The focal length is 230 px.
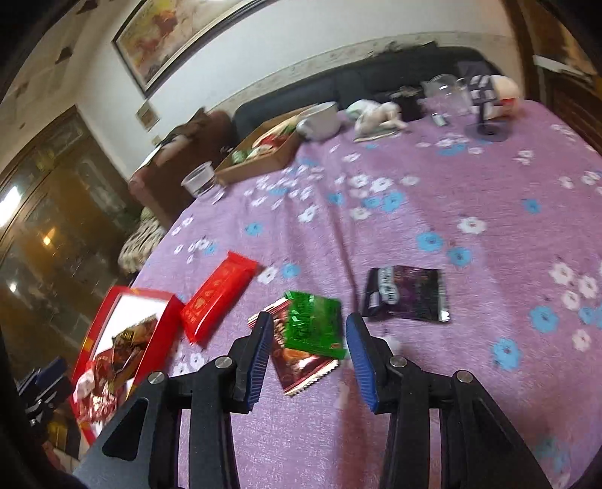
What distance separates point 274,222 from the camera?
295mm

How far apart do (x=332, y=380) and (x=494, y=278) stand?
0.146 metres

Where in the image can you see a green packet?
[314, 327]

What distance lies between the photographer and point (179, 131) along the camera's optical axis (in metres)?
1.221

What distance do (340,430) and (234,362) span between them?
97 mm

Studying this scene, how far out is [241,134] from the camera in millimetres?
1464

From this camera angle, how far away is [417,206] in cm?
21.5

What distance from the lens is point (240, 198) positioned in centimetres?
39.9

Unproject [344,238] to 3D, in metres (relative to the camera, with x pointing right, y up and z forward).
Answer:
(0.037, 0.020, 0.228)

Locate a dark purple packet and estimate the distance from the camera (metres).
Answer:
[408,297], 0.149 metres

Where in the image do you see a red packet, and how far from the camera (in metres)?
(216, 295), 0.233 metres

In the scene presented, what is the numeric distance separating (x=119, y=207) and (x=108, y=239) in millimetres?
484

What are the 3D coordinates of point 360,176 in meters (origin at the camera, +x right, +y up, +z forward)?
(0.070, 0.108, 0.284)

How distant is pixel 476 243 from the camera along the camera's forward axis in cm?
16.1

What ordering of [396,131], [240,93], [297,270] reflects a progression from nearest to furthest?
1. [297,270]
2. [396,131]
3. [240,93]

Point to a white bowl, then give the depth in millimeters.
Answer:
(320, 120), 404 millimeters

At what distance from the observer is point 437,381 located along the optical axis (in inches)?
2.57

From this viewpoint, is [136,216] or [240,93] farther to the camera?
[136,216]

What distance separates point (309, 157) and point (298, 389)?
1.210 ft

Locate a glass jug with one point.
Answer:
(448,94)

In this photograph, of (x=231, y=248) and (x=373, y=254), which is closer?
(x=373, y=254)

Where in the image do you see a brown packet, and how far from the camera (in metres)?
(301, 372), 0.156 metres

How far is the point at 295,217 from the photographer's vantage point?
28.3 cm
